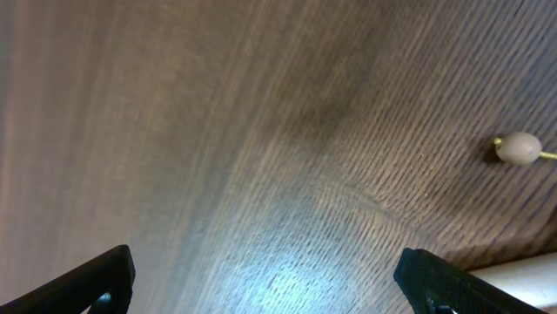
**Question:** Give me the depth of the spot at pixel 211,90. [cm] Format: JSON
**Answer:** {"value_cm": 15.9}

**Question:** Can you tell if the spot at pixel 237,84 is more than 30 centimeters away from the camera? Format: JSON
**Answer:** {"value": false}

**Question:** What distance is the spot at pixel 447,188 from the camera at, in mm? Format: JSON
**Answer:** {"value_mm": 115}

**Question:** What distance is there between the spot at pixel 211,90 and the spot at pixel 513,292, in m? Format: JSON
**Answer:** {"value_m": 0.164}

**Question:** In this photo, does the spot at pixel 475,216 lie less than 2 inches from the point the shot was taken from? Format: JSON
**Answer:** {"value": false}

